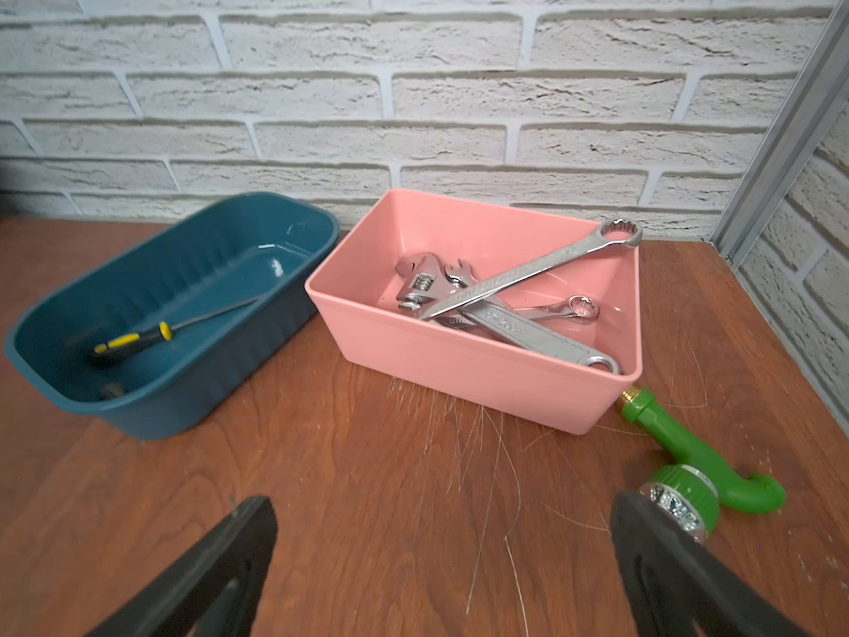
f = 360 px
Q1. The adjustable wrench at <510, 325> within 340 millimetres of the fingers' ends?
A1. yes

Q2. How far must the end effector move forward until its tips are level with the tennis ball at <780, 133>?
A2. I can't find the tennis ball in this picture.

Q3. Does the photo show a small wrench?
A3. yes

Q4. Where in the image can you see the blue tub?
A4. <173, 309>

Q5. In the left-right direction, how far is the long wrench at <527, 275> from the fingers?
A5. Something like 69 millimetres to the right.

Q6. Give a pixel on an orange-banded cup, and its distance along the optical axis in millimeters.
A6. I'd need a view that shows the orange-banded cup, and this one doesn't.

